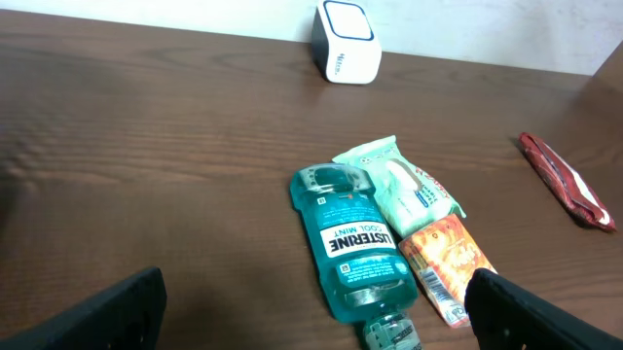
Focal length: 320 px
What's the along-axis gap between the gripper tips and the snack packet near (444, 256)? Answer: 11.6 cm
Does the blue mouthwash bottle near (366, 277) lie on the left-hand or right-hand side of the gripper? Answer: right
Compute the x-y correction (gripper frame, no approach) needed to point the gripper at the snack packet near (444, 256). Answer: 9.9 cm right and 8.7 cm down
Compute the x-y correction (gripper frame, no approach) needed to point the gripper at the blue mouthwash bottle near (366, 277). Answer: 3.6 cm right and 8.2 cm down
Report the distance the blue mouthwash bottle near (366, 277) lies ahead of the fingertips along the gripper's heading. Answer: 8.9 cm
